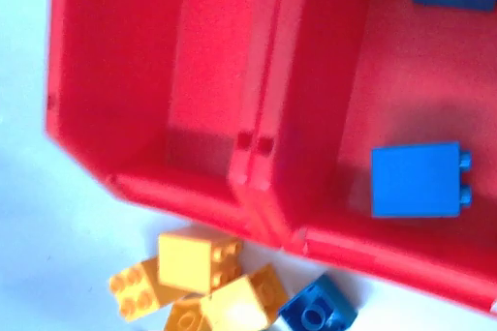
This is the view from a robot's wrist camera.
Is the width of the blue lego at pixel 416,177 small enough for fingers that open to 22 mm? Yes or no?
Answer:
No
To reach the blue lego at pixel 416,177, does the small blue brick at pixel 319,313 need to go left or right, judging by the image?
Answer:
Right
From what you can see on screen, is the small blue brick at pixel 319,313 up or down from the blue lego at pixel 416,177?
Answer:
Down
